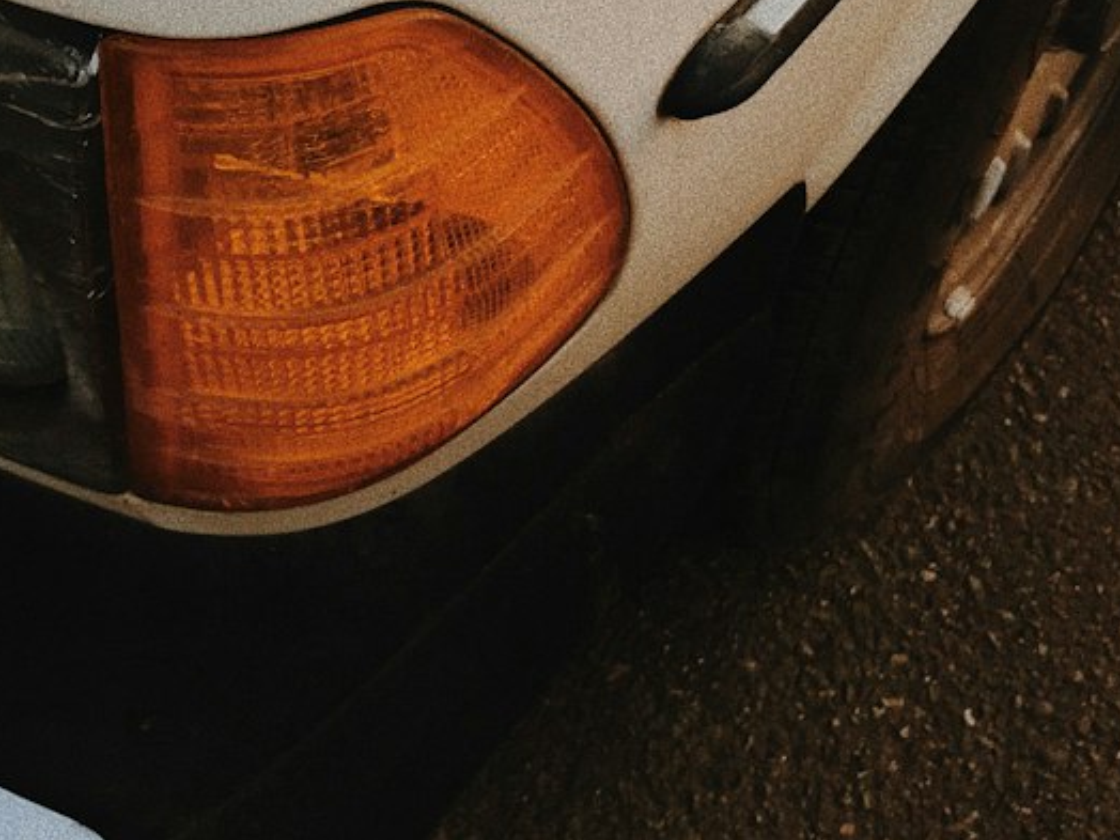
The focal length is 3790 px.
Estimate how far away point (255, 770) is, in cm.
122.6
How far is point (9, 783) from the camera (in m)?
1.221
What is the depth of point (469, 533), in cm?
124.7
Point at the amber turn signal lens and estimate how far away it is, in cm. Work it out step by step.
Pixel: (343, 244)
Endpoints: (127, 381), (571, 101)
Apparent size = sqrt((571 - 127)^2 + (381 - 101)^2) = 525 px
True size ≈ 15.5 cm
Depth = focal length * true size / apparent size = 3790 * 15.5 / 525 = 111.9 cm
